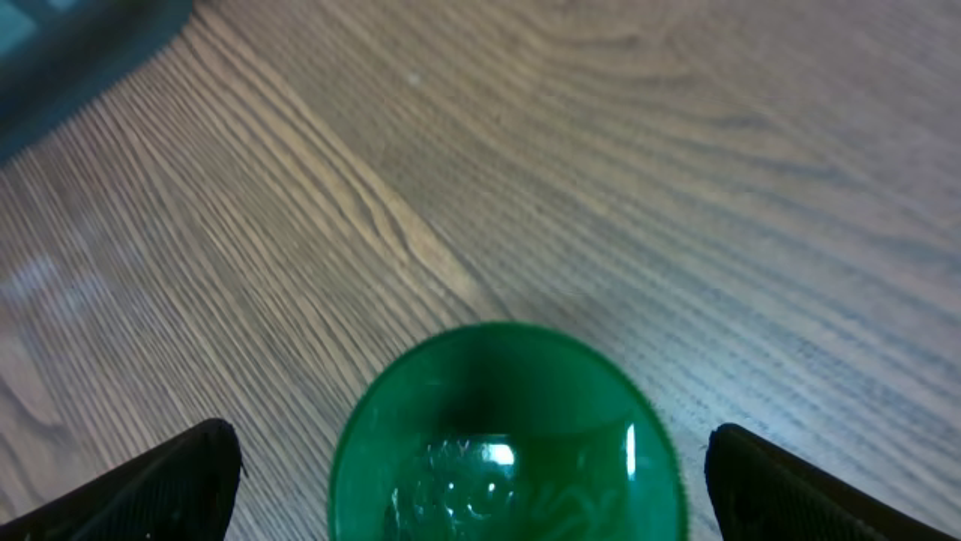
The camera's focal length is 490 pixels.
In the end effector frame, the vertical misalignment between the approach axis and the green-lidded container at (505, 444) is 0.5 cm up.
Lining my fingers up with the green-lidded container at (505, 444) takes a sideways move of 0.6 cm to the right.
